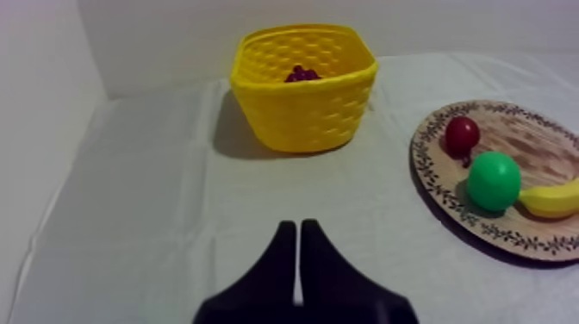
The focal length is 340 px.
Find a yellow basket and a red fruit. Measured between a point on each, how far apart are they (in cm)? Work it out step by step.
Yellow basket: pixel (302, 113), depth ~ 39.7 cm
Red fruit: pixel (463, 133), depth ~ 39.3 cm
Difference in the image plane ~ 21.2 cm
Depth difference = 39.7 - 39.3 = 0.4 cm
Straight-line distance = sqrt(difference in the image plane**2 + depth difference**2) = sqrt(21.2**2 + 0.4**2) = 21.2 cm
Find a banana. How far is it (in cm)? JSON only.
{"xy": [551, 202], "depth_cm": 29.4}
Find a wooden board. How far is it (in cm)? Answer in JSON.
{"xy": [521, 134], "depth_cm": 43.3}
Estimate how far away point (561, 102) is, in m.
0.500
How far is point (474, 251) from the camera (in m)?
0.303
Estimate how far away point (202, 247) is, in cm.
34.7
